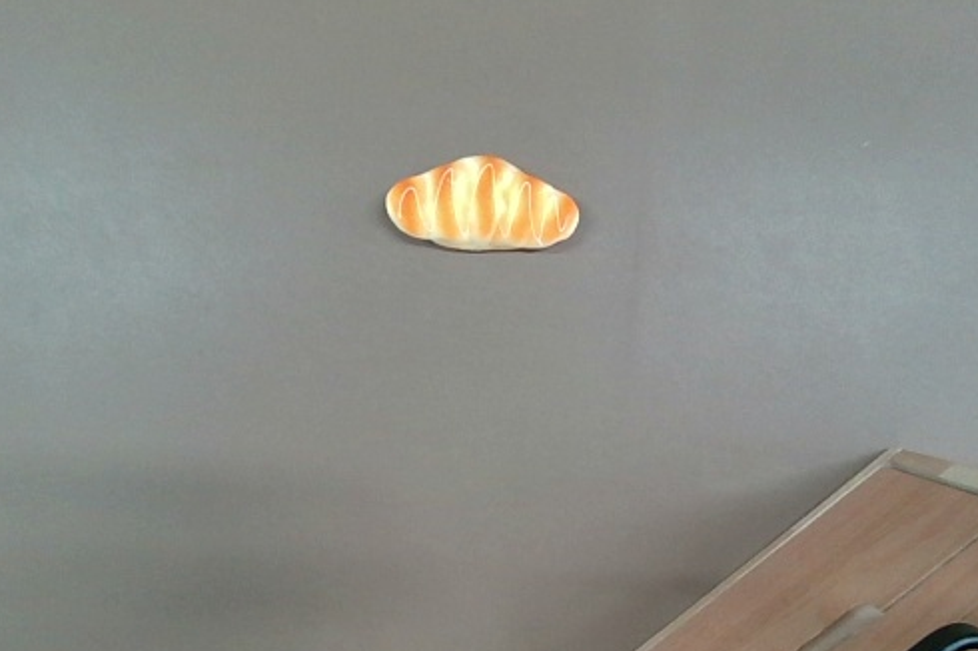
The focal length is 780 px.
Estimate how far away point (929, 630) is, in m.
0.380
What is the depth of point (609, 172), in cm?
55.5
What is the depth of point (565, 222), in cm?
53.9
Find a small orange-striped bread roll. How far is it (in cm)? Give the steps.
Pixel: (476, 204)
Edge pixels: (386, 203), (573, 203)
Span in the image = 573 - 386 = 187 px
Physical span ≈ 12.9 cm
Depth = focal length · physical span / span in the image = 780 · 12.9 / 187 = 53.8 cm
